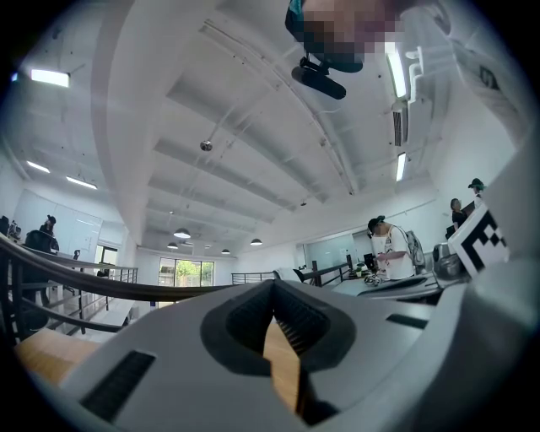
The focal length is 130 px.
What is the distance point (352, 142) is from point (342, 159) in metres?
0.451

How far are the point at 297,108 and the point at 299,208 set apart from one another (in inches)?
164.30

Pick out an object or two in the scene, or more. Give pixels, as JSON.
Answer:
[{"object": "person", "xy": [388, 250]}]

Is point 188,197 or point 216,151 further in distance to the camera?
point 188,197

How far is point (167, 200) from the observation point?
3.819m

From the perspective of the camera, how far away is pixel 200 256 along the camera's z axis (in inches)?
215.97

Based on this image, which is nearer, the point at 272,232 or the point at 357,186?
the point at 357,186

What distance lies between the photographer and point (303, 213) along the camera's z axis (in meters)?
5.347

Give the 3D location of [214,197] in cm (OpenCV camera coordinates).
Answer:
(-201.7, -68.4, 439.9)

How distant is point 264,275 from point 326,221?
3537mm

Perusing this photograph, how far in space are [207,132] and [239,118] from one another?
75.9cm

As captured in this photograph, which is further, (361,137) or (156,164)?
(156,164)

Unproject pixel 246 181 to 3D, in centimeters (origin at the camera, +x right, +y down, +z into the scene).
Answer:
(-71.9, -107.7, 382.0)

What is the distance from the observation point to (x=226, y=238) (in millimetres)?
6756

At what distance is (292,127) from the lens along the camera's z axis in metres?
2.176

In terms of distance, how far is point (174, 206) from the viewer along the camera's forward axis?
164.37 inches

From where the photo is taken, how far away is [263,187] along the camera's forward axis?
4170 mm

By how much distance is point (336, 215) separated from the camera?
4.506 meters
